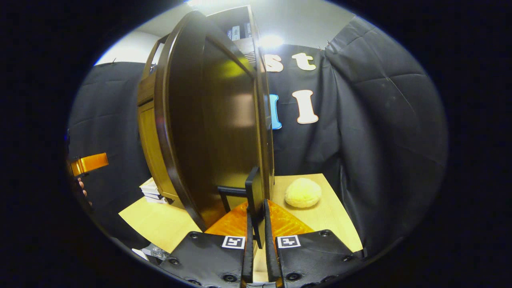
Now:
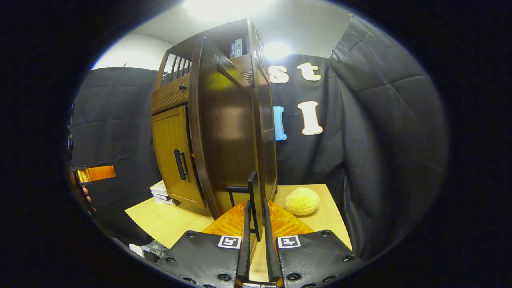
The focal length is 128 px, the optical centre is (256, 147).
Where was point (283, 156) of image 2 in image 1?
[278, 145]
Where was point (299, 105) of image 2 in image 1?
[294, 94]
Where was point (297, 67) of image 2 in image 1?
[292, 56]
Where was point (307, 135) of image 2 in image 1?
[302, 123]
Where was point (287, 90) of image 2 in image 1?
[281, 78]
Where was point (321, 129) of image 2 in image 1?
[316, 118]
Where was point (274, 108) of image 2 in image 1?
[270, 96]
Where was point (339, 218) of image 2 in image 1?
[342, 210]
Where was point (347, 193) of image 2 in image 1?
[343, 182]
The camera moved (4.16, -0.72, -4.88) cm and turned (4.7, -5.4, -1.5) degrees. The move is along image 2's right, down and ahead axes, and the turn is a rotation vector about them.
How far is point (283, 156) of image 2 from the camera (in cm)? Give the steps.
Same point in image 1: (278, 145)
Lens distortion: small
Corrected for the turn = (278, 145) rotated by (-4.7, 5.4, 1.5) degrees = (291, 156)
Shift in x = 291 - 283 = 8 px, too small to triangulate
Depth by eye: about 96.5 cm
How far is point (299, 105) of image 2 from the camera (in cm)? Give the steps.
Same point in image 1: (294, 94)
Lens distortion: too large to triangulate
Depth by eye: about 93.2 cm
